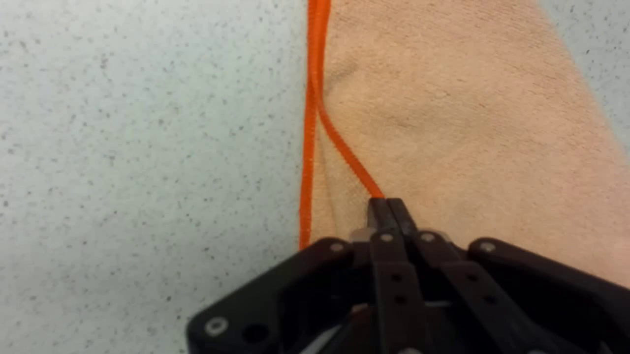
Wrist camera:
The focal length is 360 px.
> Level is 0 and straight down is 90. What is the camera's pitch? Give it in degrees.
~79 degrees.
